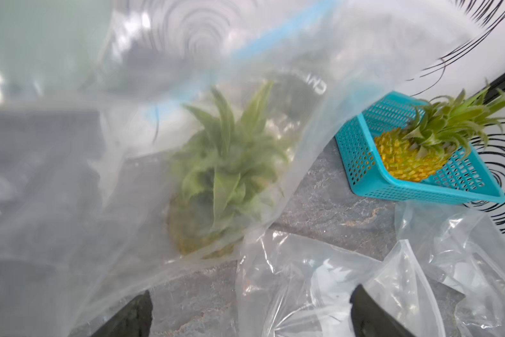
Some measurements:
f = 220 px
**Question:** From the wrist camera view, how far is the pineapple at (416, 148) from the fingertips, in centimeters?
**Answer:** Approximately 41.1 cm.

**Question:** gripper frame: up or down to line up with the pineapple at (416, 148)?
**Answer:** Down.

